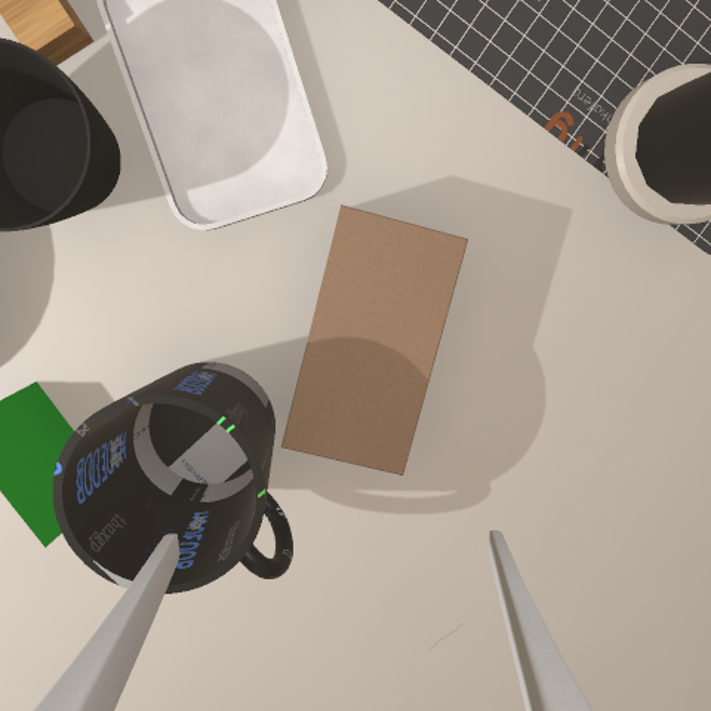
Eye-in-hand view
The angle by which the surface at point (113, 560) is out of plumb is 3°.
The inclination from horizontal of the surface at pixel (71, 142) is 0°.
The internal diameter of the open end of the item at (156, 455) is 0.085 metres.
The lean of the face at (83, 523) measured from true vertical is 3°.
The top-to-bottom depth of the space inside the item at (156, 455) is 0.118 metres.
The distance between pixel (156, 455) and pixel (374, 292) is 0.174 metres.
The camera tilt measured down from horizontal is 81°.
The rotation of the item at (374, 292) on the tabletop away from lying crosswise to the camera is 76°.
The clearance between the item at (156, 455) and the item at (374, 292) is 0.004 metres.
